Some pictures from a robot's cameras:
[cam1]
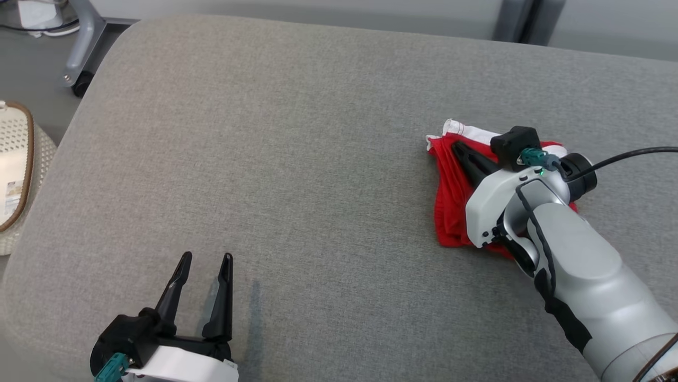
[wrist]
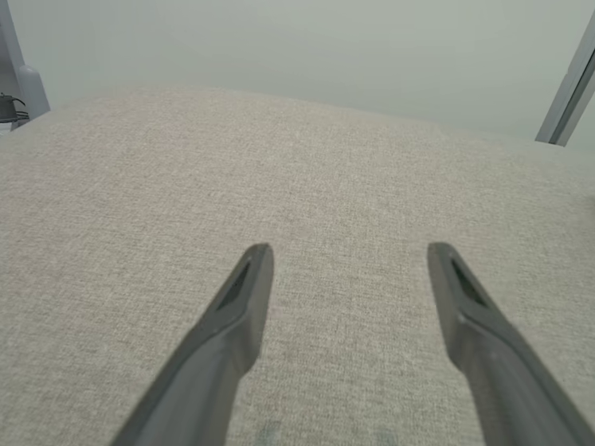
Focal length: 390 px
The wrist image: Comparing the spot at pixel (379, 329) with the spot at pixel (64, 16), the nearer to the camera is the spot at pixel (379, 329).
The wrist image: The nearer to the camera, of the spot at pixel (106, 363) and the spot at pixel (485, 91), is the spot at pixel (106, 363).
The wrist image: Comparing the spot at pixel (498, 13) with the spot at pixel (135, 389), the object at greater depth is the spot at pixel (498, 13).
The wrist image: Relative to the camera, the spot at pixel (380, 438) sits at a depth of 6 inches.
